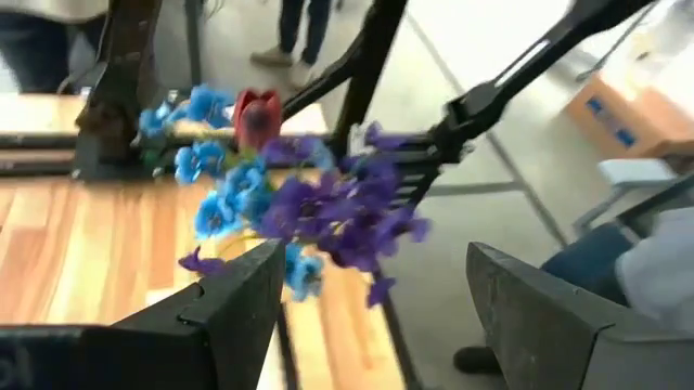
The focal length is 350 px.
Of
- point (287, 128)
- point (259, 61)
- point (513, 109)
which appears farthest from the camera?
point (513, 109)

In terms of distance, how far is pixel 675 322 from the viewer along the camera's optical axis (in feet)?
2.226

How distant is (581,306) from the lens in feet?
0.221

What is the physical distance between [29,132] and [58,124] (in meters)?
0.041

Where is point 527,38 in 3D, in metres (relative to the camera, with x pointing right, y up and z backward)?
(1.804, 1.619, -3.522)

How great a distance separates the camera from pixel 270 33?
2494 mm

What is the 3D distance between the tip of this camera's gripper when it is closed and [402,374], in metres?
0.423

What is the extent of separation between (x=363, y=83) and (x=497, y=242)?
1.525m

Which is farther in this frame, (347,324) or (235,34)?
(235,34)

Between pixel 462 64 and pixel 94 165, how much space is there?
2.837 m

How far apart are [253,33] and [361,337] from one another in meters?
2.473

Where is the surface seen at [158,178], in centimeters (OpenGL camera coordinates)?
(-30.6, 3.2, -56.1)

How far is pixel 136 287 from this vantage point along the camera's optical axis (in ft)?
1.481

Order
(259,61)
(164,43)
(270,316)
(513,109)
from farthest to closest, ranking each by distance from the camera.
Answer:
(513,109) > (259,61) > (164,43) > (270,316)

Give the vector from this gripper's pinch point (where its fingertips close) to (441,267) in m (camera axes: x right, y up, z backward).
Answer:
(0.416, -0.297, -1.505)

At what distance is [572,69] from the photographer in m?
3.328

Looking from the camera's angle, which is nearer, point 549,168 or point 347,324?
point 347,324

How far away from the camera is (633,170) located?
3.537ft

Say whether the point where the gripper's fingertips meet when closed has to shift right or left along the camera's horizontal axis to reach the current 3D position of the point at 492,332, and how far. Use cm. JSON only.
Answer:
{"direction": "right", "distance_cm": 2.8}

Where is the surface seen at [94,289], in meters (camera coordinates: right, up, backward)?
(-0.320, -0.115, -0.438)

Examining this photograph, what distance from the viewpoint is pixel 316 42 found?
2.195 m

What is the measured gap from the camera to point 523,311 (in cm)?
8.0

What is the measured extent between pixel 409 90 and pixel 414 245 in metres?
1.225

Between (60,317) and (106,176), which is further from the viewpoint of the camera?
(106,176)

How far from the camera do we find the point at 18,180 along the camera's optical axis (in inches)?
19.78

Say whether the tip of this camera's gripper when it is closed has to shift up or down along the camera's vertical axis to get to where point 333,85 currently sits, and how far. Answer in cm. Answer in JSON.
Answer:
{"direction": "up", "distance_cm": 18.4}

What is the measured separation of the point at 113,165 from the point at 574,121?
10.290ft
